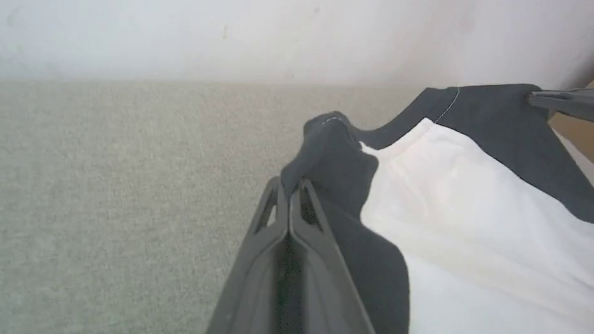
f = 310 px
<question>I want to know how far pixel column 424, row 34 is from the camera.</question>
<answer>52.9cm, roughly.</answer>
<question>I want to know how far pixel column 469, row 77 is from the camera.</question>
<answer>68.4cm, roughly.</answer>
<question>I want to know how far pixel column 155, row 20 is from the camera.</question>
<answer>36.7cm, roughly.</answer>
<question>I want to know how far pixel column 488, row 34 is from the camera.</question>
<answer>58.5cm, roughly.</answer>
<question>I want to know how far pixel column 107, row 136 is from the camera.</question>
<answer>23.2cm, roughly.</answer>
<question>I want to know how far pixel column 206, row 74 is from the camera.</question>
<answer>45.4cm, roughly.</answer>
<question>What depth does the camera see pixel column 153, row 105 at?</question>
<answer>Close to 27.3cm.</answer>
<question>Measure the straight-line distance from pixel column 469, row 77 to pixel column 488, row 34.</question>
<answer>roughly 11.6cm</answer>
